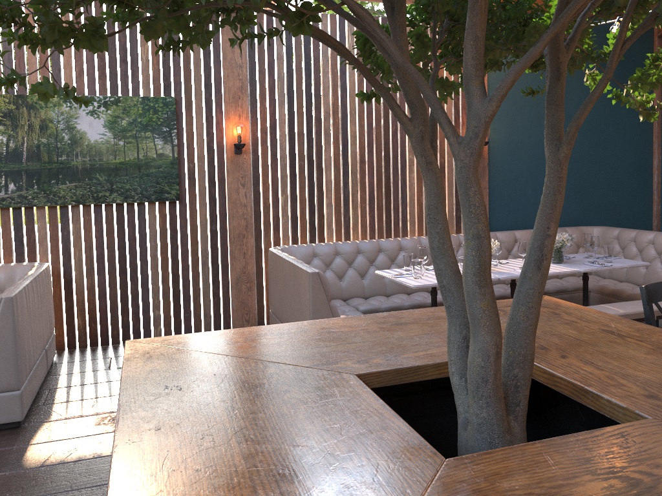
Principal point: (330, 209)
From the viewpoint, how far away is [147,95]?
5421 mm

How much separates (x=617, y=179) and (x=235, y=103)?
488cm

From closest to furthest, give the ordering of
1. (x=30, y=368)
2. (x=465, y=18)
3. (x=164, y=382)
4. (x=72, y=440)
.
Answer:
1. (x=164, y=382)
2. (x=465, y=18)
3. (x=72, y=440)
4. (x=30, y=368)

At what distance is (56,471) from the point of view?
3.09 m

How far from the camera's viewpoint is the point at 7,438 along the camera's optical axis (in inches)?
138

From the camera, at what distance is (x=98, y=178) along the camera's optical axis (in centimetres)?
526

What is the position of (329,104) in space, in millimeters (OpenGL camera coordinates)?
(-17, 1101, -5982)

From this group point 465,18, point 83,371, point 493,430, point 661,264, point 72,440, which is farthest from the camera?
point 661,264

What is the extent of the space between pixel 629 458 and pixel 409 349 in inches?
31.1

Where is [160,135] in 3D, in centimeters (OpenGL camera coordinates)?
(-161, 70, -541)

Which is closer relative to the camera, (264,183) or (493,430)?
(493,430)

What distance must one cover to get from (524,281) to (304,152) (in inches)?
182

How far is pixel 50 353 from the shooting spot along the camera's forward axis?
4.69 metres

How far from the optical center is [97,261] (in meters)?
5.35

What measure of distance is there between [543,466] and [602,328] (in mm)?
1075

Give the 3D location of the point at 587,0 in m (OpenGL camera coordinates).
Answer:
(0.51, 0.41, -1.13)

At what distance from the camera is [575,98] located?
22.9ft

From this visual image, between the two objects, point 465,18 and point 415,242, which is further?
point 415,242

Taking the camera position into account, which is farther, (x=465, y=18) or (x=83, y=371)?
(x=83, y=371)

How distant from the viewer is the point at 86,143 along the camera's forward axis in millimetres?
5216

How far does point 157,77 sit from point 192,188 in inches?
43.4

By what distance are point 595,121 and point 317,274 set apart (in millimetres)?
4723

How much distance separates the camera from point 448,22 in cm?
197
